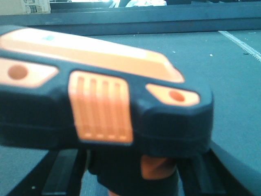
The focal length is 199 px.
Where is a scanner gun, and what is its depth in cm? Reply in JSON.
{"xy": [106, 102], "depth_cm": 6.0}
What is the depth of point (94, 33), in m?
0.713
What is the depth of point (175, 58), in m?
0.525
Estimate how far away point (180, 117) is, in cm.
6.0
